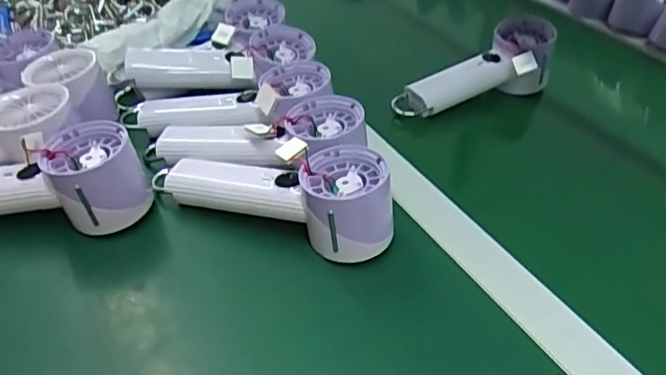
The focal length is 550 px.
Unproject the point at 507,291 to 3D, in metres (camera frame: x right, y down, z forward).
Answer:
(0.179, 0.106, 0.565)

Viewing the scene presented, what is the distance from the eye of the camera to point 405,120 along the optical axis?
570mm

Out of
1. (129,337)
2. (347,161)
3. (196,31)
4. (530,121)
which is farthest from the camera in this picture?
(530,121)

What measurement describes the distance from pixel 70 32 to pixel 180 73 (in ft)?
0.50

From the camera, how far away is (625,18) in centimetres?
70.3

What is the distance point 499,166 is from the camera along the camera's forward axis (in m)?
0.66

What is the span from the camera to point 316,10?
806 millimetres

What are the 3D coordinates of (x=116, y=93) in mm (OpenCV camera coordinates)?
(-204, -89, 521)

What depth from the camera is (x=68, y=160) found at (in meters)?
0.40

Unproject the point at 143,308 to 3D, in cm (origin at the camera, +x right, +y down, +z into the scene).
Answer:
(-12.7, 8.1, 36.9)

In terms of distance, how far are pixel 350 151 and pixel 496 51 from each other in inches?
10.62

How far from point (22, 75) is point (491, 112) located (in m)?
0.46

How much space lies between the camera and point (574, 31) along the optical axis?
68.2 centimetres

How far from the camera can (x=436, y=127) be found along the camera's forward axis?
1.898ft

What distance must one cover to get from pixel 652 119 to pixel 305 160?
1.939 feet

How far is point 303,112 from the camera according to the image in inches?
17.27

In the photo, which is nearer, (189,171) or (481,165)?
(189,171)

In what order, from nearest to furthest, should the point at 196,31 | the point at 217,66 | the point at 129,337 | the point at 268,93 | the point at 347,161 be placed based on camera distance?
the point at 129,337 → the point at 347,161 → the point at 268,93 → the point at 217,66 → the point at 196,31

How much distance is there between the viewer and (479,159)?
2.115 feet

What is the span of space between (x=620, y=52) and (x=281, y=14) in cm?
44.7

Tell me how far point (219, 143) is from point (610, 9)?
0.57 m

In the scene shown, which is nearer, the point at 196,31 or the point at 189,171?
the point at 189,171

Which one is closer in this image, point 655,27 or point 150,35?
point 150,35
